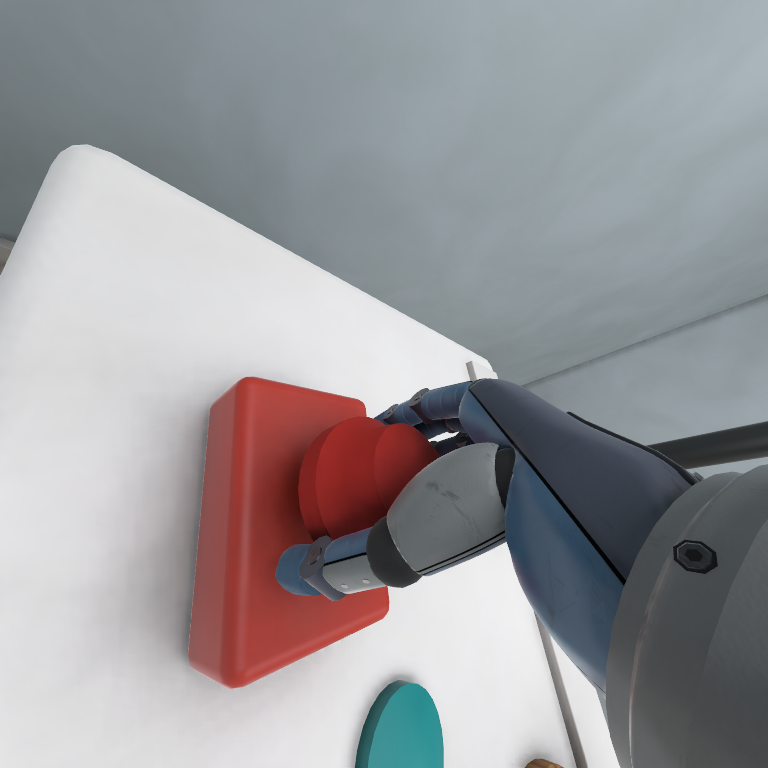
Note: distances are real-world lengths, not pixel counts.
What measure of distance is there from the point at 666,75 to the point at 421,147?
1.650ft

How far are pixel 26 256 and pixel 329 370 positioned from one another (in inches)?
7.26

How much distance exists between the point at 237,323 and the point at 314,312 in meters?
0.079

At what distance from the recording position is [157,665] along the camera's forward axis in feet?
0.432

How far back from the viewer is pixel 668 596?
0.122 feet

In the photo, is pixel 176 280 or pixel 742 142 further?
pixel 742 142

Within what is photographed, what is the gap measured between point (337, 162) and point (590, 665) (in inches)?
33.32

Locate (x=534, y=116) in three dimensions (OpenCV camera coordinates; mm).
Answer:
(322, -572, 657)

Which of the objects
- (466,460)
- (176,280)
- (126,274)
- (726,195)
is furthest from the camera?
(726,195)

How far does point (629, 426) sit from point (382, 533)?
7.263 ft

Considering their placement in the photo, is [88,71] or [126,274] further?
[88,71]

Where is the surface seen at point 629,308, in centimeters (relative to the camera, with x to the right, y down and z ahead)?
(115.9, -35.7, 145.1)

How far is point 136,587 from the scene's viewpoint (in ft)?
0.446

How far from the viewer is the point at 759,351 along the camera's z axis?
149.0 cm

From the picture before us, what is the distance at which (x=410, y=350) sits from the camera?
0.386 meters

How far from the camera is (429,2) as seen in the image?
48.9 centimetres

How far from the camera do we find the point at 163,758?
124 millimetres

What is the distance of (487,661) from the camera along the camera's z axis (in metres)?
0.278

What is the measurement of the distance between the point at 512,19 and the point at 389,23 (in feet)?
0.690

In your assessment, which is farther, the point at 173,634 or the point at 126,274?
the point at 126,274

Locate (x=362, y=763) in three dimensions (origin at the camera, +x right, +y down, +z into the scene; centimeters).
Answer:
(-1.2, 20.9, 16.9)

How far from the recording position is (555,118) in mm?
666

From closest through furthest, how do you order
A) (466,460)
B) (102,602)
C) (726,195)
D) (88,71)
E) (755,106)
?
(466,460)
(102,602)
(88,71)
(755,106)
(726,195)
